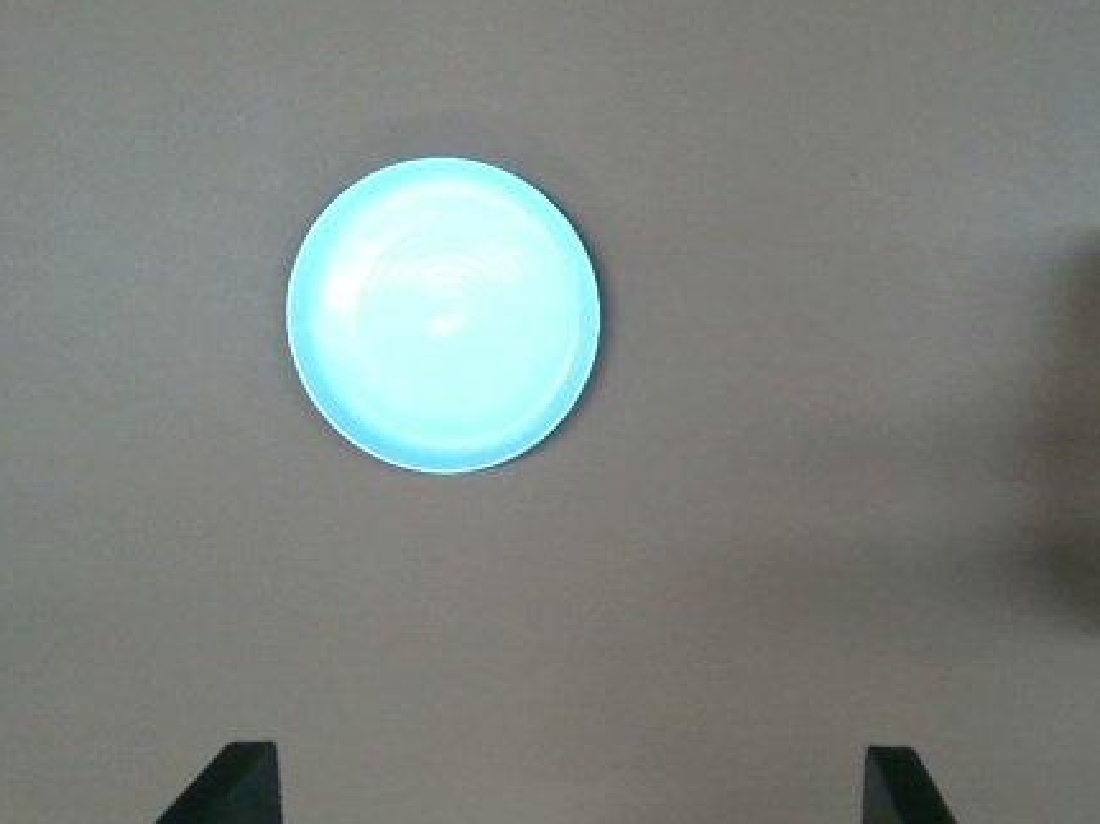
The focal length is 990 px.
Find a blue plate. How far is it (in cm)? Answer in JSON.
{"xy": [440, 304], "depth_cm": 59.8}
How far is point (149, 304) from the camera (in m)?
0.60
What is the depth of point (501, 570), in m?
0.62
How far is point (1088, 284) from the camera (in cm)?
60.0
